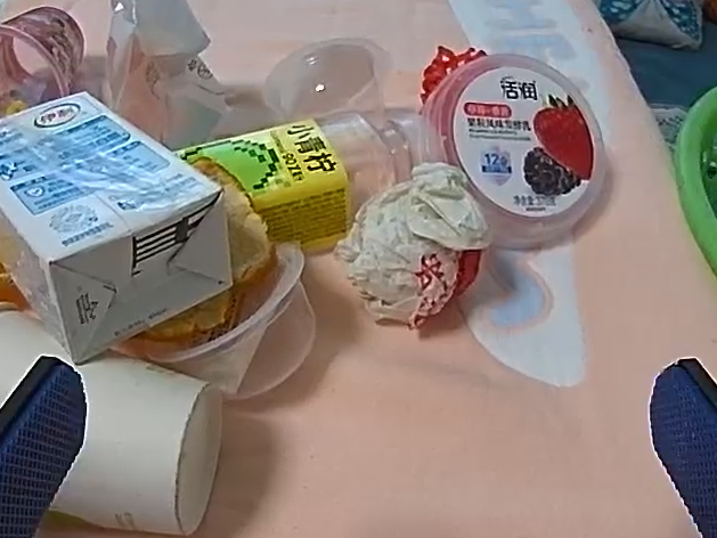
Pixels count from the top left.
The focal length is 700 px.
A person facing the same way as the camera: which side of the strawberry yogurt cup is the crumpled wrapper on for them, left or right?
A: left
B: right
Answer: A
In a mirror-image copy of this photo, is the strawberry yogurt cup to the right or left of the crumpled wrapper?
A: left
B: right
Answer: A
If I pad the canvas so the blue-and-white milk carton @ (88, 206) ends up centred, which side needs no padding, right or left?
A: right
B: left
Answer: A
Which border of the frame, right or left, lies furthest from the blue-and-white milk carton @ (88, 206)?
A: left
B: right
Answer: B
